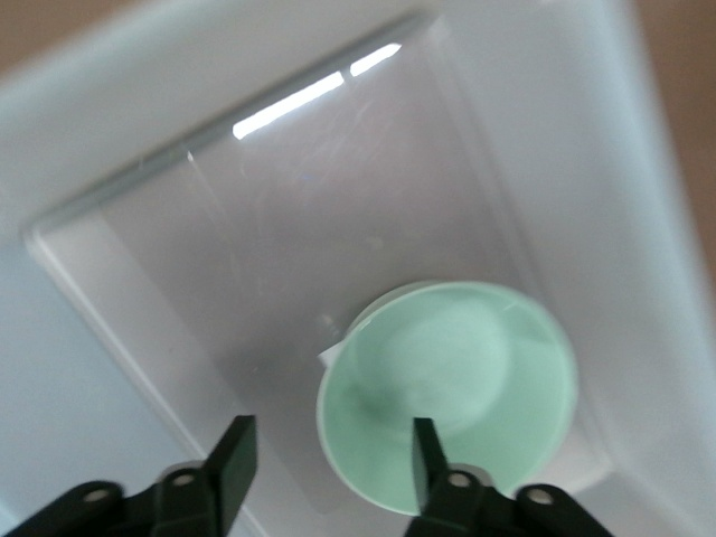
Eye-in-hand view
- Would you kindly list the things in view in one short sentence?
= There is a light green bowl, a plastic bin and two black gripper fingers.
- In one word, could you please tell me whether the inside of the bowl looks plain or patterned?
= Plain
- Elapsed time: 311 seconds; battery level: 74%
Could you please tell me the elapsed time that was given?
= 311 seconds
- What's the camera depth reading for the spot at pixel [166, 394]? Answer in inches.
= 9.2
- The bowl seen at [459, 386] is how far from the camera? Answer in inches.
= 9.7
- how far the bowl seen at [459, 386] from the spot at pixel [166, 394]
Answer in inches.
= 6.4
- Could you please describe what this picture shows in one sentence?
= A robot gripper's black fingers reach over a pale, translucent plastic bin that holds a mint green bowl.
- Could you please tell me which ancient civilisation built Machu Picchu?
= The Inca
